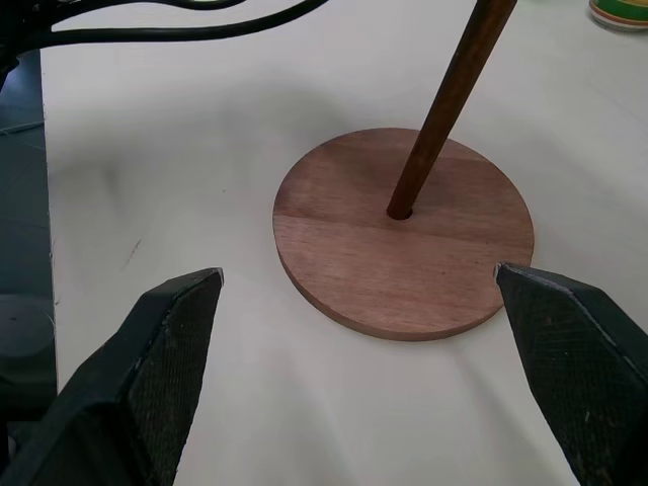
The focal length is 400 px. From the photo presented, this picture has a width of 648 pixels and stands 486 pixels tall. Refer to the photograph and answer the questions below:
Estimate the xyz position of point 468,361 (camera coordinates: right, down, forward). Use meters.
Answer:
(0.067, 0.054, 0.180)

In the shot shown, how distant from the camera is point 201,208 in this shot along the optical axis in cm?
23.4

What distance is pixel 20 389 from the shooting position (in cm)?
29.8

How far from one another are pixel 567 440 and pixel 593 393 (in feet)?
0.042

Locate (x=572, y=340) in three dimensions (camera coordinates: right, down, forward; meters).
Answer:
(0.046, 0.018, 0.072)

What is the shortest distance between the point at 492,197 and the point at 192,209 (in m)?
0.173

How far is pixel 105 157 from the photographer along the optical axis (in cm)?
26.1

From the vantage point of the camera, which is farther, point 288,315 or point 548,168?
point 548,168

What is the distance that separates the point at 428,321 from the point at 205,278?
124 millimetres

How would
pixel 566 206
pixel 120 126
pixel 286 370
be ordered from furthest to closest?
pixel 120 126
pixel 566 206
pixel 286 370

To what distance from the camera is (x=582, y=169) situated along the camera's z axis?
0.254 meters

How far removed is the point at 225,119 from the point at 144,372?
24.8 centimetres

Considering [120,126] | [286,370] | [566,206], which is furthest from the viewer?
[120,126]

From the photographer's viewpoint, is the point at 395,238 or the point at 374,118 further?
the point at 374,118

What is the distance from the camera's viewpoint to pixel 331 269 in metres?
0.200

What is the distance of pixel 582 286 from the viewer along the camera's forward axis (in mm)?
77

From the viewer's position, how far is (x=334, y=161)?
0.243 meters

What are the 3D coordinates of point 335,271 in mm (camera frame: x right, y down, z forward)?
(8, 15, 199)

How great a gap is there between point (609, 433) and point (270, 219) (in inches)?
7.37

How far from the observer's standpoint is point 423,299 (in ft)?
0.623

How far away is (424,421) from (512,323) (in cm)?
8.9

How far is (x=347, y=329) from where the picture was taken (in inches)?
7.47

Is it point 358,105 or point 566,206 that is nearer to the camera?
point 566,206
